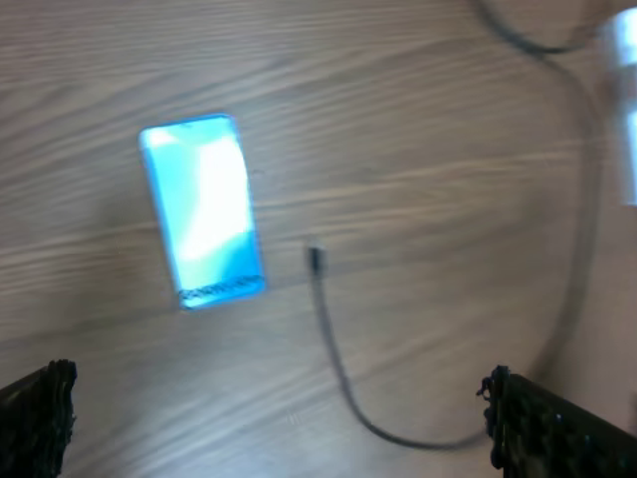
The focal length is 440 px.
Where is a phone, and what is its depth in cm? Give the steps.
Pixel: (192, 148)
Edges: (184, 121), (227, 301)
Size in pixels = sqrt((227 - 184)**2 + (301 - 121)**2) = 185 px
Actual size ~ 15.7 cm
Depth = focal length * actual size / size in pixels = 440 * 15.7 / 185 = 37.3 cm
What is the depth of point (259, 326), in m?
0.396
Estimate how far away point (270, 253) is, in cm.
39.3
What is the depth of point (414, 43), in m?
0.411
